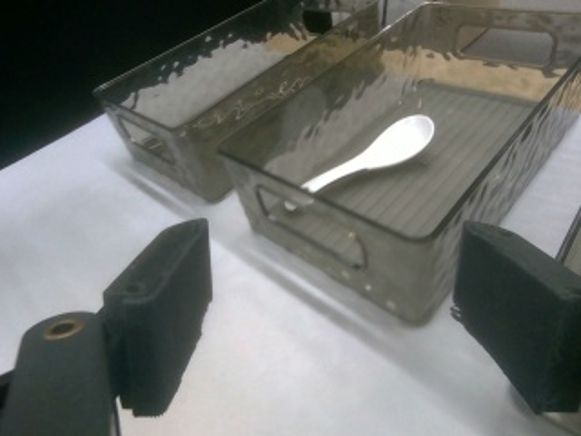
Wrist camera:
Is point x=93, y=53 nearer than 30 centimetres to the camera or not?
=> nope
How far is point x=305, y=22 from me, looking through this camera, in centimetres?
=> roughly 49.0 centimetres
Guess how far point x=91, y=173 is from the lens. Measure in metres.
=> roughly 0.414 metres
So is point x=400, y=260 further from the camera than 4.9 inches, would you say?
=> yep
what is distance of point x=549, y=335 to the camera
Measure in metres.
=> roughly 0.067 metres
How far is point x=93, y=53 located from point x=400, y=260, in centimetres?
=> roughly 59.4 centimetres
